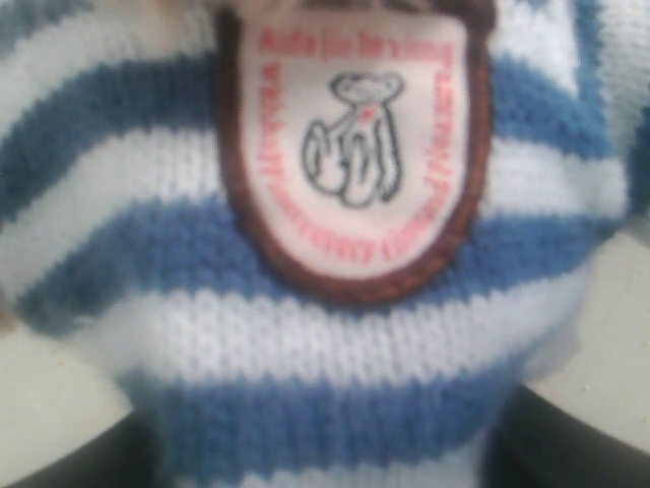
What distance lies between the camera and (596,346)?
208 mm

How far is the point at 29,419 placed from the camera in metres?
0.270

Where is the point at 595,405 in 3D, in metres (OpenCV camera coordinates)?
(0.113, 0.076, 0.209)

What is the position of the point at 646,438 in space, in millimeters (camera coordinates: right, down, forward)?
(133, 90, 208)

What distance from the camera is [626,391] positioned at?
207mm

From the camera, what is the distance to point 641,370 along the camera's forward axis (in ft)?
0.674

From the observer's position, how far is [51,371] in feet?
0.872

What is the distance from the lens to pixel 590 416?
0.210 meters

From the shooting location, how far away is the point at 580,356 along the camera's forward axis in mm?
209

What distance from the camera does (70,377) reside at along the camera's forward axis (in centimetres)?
26.2

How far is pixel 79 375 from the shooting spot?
10.28 inches
